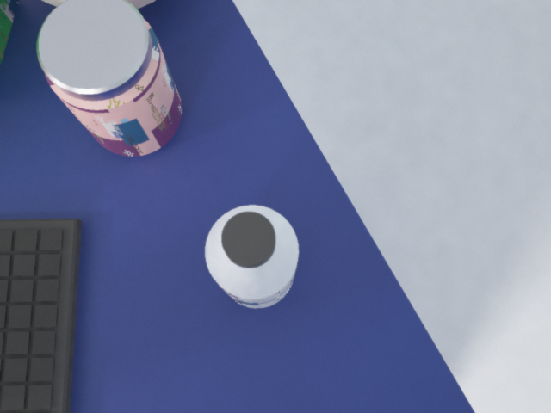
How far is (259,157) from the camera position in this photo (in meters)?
0.476

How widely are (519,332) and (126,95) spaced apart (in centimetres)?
94.3

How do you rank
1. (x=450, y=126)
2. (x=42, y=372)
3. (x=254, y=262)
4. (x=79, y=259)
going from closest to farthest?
(x=254, y=262)
(x=42, y=372)
(x=79, y=259)
(x=450, y=126)

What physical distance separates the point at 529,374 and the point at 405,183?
0.418 m

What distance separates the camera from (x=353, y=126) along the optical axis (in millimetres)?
1179

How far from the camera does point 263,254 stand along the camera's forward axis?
316 mm

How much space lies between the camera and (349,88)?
119.9cm

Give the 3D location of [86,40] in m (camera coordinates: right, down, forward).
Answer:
(-0.119, -0.105, 0.368)

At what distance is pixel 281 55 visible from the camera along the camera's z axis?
121.7 cm

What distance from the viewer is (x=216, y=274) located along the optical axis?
0.352 m

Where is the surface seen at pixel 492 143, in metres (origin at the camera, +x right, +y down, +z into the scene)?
(0.435, -0.127, 1.169)

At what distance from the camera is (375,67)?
1.209 m

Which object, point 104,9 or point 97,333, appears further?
point 97,333

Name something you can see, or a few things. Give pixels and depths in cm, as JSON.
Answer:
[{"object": "bottle", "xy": [252, 255], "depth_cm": 31.6}]

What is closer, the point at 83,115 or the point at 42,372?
the point at 83,115

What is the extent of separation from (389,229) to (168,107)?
2.509 feet

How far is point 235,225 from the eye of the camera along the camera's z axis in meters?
0.320

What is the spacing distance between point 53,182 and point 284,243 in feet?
0.746
